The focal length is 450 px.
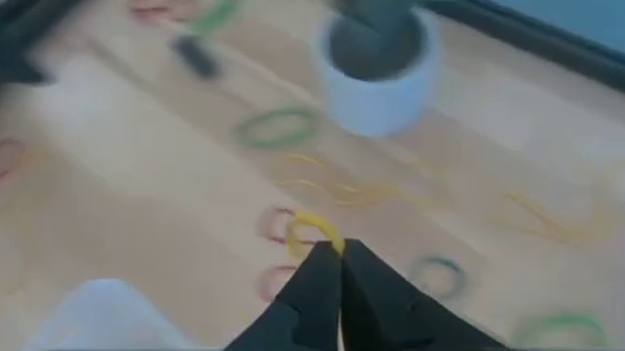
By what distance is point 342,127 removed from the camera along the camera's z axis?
1.353ft

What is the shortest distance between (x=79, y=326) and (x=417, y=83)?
336mm

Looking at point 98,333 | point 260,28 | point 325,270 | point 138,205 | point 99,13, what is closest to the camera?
point 325,270

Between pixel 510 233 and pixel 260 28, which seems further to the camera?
pixel 260 28

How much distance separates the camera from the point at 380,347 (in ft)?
0.210

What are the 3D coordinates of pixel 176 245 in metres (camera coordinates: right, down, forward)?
(-0.117, 0.060, 0.377)

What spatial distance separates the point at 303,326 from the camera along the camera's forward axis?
0.065 m

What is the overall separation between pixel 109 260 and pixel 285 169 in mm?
173

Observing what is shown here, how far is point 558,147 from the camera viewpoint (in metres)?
0.390

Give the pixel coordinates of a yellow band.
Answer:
[310, 231]

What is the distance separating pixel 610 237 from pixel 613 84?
5.65 inches

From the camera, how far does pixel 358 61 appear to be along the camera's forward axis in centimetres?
36.7

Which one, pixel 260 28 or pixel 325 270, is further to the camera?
pixel 260 28

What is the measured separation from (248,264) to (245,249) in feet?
0.044

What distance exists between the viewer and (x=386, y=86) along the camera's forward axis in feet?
1.134

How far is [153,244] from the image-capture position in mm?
379

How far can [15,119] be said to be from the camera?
45.4 centimetres

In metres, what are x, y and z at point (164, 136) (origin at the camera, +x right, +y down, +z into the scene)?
(-0.144, -0.037, 0.429)
